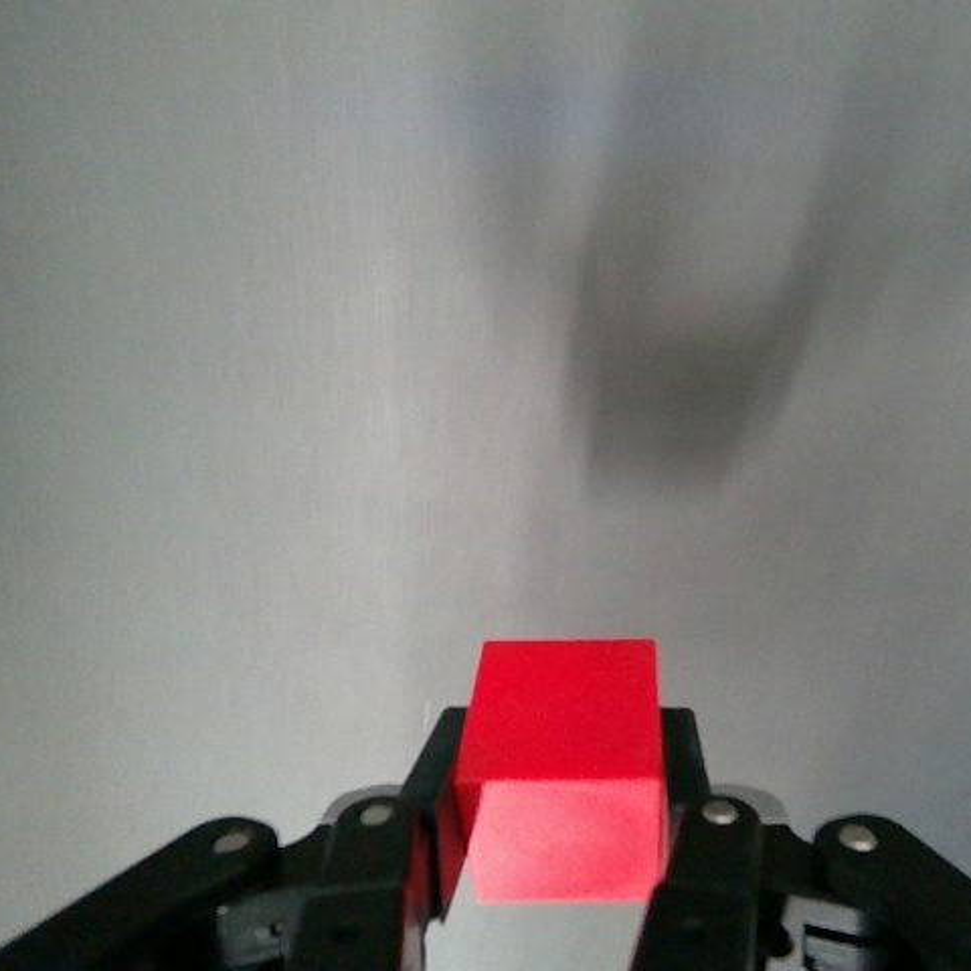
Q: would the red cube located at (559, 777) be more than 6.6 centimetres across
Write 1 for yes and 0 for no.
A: 0
